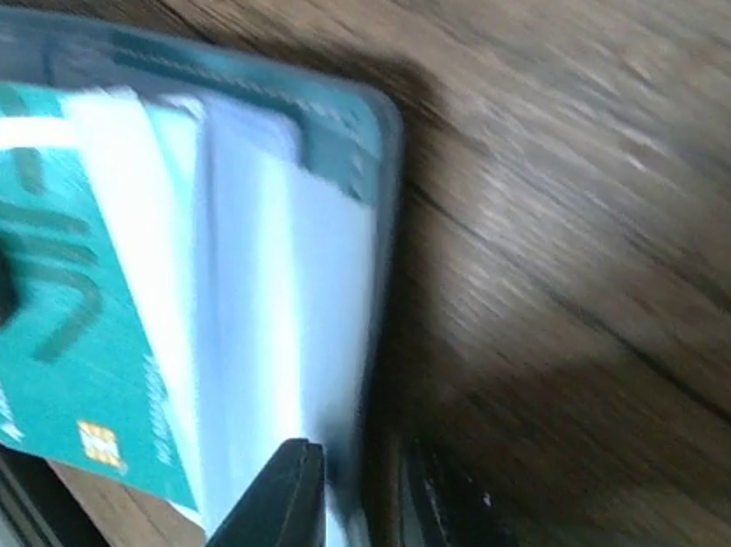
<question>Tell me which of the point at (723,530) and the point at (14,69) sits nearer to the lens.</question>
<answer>The point at (723,530)</answer>
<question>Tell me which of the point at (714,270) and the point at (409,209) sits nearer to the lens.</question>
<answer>The point at (714,270)</answer>
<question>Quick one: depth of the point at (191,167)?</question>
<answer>0.091 meters</answer>
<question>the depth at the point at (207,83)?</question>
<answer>0.090 meters</answer>
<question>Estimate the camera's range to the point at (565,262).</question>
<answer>0.071 meters</answer>
